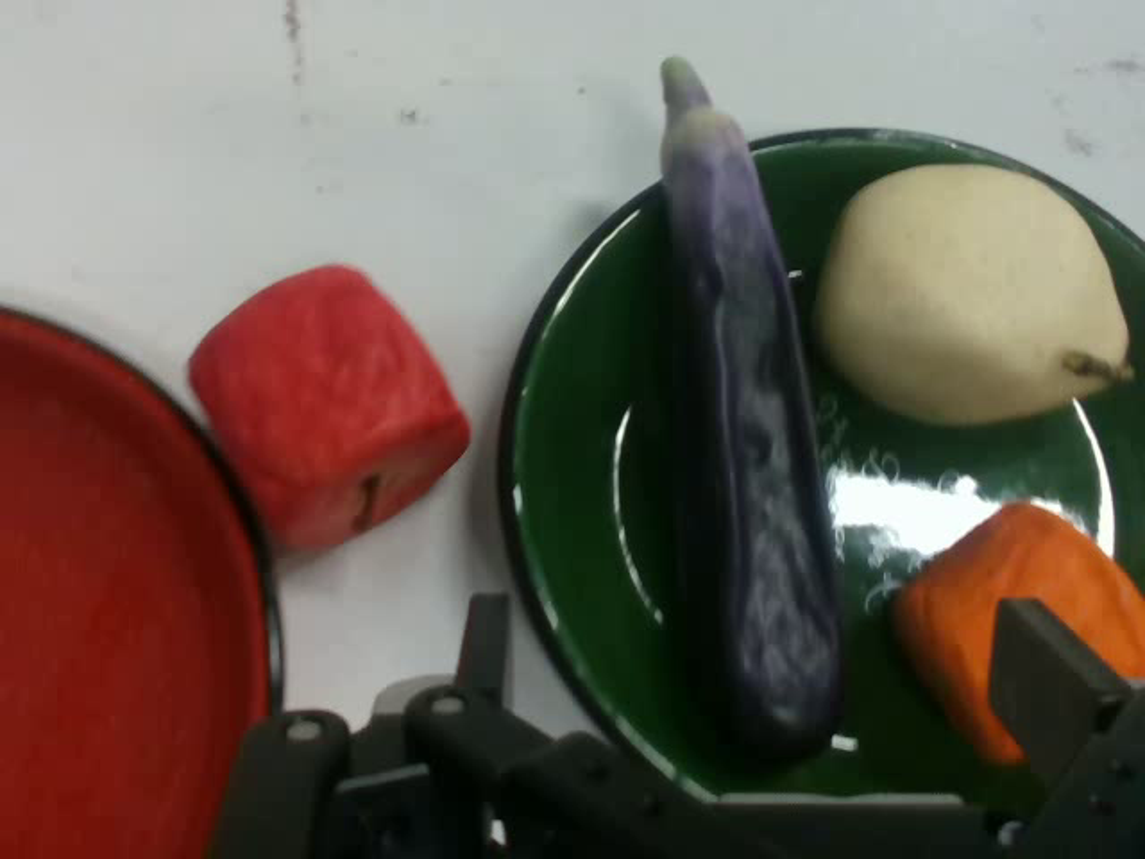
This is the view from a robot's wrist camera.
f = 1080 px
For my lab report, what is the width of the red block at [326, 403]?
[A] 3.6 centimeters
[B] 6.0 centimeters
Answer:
B
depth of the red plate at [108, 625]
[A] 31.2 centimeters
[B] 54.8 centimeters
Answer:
A
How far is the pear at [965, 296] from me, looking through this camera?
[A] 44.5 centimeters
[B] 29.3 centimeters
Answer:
B
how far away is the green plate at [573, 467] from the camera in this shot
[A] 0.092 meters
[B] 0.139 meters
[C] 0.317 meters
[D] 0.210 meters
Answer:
C
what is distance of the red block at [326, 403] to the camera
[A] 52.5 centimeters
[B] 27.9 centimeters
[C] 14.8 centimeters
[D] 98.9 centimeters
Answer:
B
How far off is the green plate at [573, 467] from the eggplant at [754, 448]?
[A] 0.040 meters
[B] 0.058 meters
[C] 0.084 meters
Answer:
B
